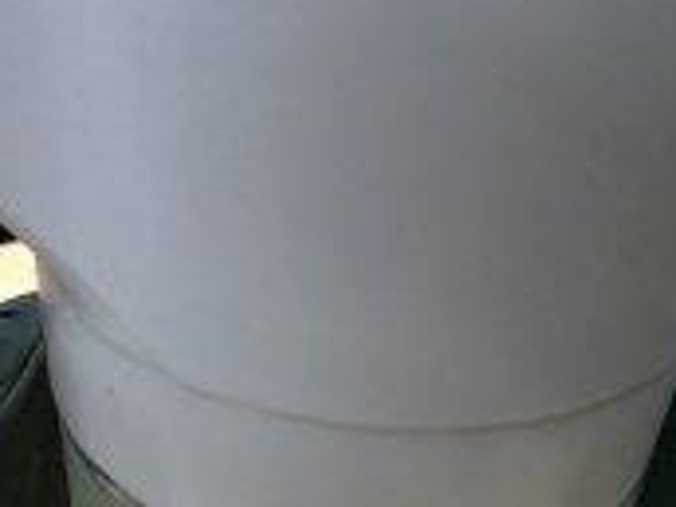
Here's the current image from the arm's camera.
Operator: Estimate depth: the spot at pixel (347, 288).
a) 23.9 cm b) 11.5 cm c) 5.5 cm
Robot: c) 5.5 cm
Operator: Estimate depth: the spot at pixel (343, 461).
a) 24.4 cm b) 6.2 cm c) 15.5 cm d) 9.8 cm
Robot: b) 6.2 cm
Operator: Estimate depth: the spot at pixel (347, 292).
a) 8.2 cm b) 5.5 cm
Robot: b) 5.5 cm
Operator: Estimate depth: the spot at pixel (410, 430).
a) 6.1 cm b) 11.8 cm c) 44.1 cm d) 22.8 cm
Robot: a) 6.1 cm
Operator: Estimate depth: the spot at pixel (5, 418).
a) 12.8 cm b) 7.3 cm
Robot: b) 7.3 cm
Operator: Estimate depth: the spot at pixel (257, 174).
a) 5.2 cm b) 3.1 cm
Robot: a) 5.2 cm
